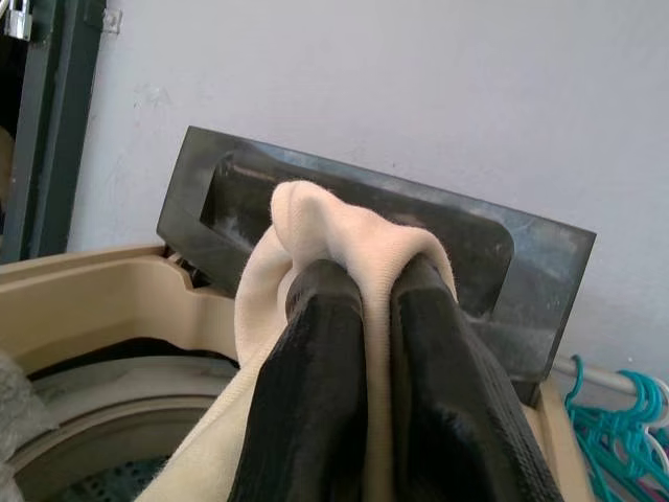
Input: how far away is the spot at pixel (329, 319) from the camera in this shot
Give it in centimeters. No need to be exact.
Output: 6 centimeters.
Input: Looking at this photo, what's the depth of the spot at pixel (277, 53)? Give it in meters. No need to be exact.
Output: 0.63 meters.
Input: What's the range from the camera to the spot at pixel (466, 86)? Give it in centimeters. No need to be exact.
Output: 52 centimeters.
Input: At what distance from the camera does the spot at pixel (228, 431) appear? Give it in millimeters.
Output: 72 millimeters.
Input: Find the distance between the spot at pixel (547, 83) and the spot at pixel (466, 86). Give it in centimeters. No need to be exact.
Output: 9 centimeters.
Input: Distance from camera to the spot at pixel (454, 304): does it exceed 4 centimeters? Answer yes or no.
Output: Yes.
